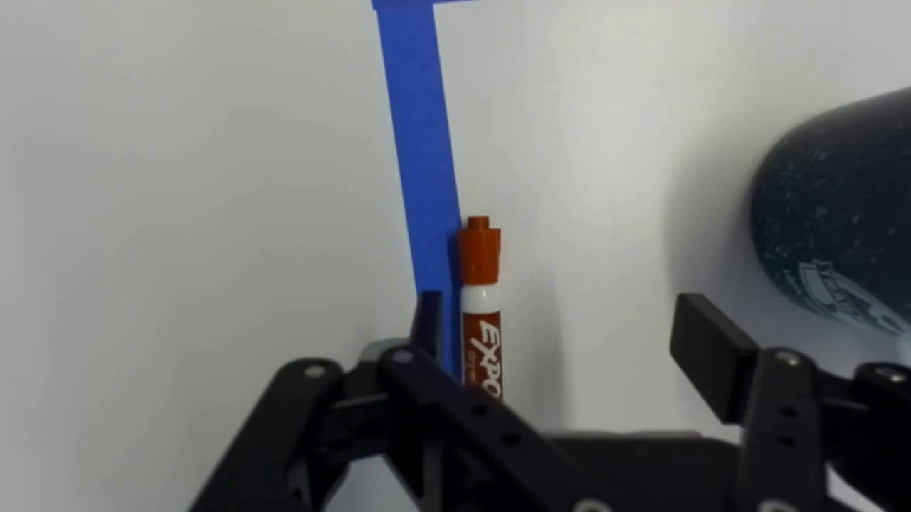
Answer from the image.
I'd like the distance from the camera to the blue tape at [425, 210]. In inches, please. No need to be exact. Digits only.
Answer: 9
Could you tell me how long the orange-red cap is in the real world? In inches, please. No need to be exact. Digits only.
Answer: 1
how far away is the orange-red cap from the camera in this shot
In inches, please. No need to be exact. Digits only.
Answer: 8
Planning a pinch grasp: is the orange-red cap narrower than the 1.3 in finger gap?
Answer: yes
